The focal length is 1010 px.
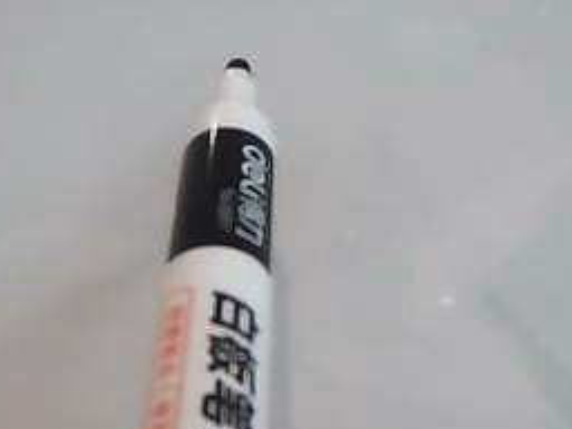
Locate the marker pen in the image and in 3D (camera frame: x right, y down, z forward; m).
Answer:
[211,360], at (-0.009, 0.017, 0.118)

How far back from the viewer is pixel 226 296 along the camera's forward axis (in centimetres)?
12.8

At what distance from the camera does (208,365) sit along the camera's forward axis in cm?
11.8

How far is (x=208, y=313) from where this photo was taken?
0.408 feet

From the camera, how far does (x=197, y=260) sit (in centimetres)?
13.2

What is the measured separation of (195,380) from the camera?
115 mm
